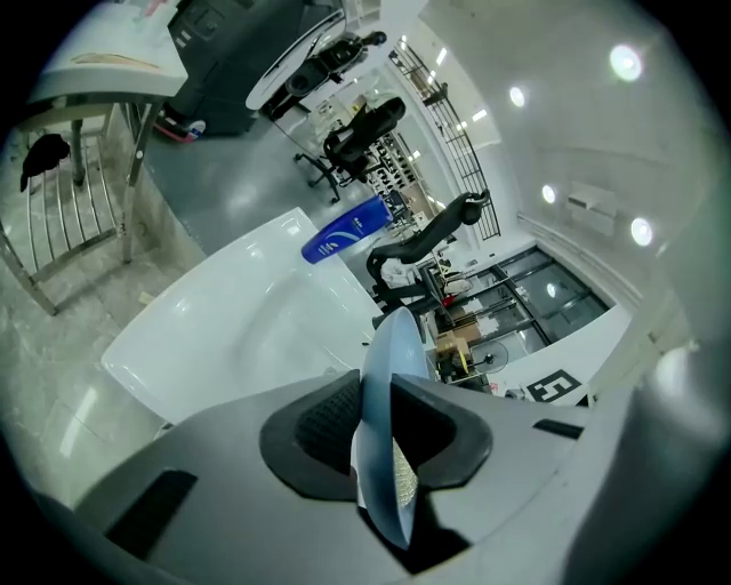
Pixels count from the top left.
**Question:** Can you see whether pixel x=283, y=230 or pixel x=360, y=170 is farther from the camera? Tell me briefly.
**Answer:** Looks like pixel x=360, y=170.

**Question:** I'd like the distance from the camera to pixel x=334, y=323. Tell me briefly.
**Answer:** Depth: 38.6 cm.

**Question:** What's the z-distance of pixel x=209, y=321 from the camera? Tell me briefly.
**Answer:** About 14.3 cm.

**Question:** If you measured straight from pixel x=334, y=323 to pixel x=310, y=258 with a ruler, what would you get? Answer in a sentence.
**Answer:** It's about 15.6 cm.

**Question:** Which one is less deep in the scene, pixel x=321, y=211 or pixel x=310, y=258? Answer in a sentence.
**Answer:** It's pixel x=310, y=258.

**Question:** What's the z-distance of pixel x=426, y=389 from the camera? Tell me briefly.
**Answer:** Roughly 8.3 cm.

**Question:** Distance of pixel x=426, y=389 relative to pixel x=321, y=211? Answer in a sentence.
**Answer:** My estimate is 175.2 cm.

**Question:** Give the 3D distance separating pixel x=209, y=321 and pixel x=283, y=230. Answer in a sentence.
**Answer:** It comes to 20.9 cm.

